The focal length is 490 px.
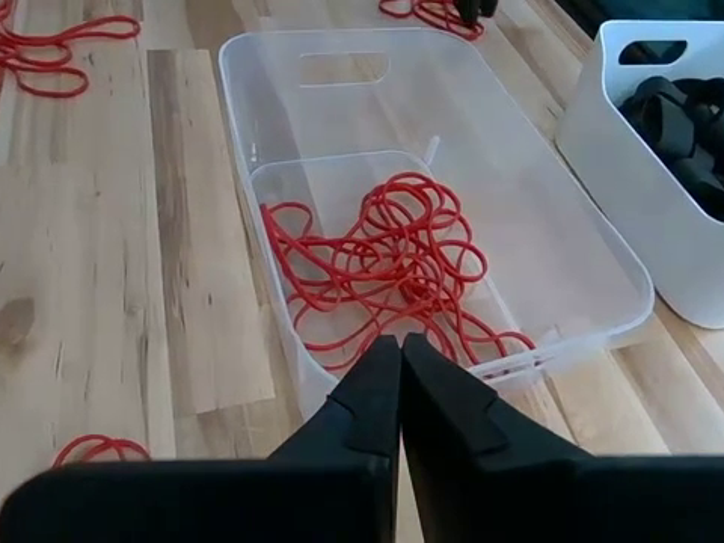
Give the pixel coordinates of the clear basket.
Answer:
(317, 68)

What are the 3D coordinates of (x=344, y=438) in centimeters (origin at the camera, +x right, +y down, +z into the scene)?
(-0.2, 2.1, 6.1)

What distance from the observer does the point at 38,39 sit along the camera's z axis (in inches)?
13.27

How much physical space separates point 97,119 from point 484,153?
240 mm

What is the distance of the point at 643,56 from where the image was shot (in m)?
0.351

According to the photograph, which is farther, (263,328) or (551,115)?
(551,115)

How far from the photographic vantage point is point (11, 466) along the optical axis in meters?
0.186

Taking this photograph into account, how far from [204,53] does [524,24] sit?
0.304m

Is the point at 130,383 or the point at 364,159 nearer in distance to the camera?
the point at 130,383

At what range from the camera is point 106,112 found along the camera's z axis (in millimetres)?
309

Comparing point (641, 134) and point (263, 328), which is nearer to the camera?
point (263, 328)

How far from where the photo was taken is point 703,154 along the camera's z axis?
29.8 cm

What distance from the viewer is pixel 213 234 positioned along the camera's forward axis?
0.267m

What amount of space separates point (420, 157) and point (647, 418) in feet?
0.665

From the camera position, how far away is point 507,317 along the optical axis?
0.869ft

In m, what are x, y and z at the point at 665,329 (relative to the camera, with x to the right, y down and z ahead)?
(0.173, 0.033, 0.279)

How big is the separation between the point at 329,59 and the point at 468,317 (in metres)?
0.162

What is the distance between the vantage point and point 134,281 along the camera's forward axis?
24.2 centimetres
